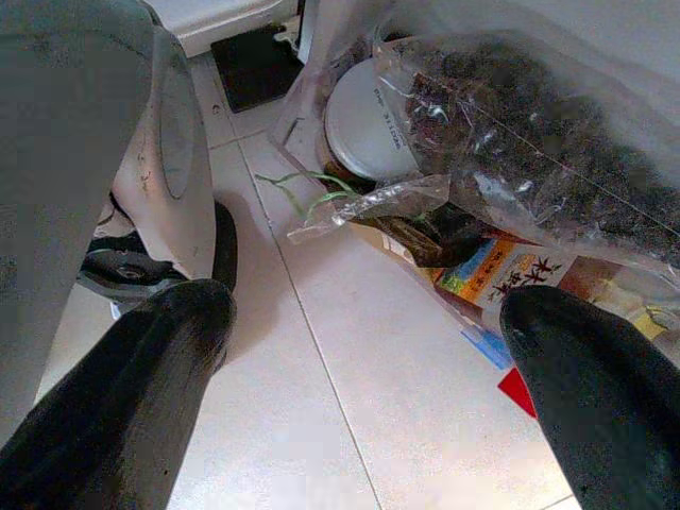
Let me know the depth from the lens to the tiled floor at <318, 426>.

54.1 centimetres

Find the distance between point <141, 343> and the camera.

6.9 centimetres

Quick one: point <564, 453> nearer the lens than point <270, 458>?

yes

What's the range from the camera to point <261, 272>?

53.3 centimetres

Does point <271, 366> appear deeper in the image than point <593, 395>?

yes

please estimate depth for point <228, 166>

53.7 centimetres

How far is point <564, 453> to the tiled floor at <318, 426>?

50.0 centimetres

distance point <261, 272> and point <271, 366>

11.7 centimetres

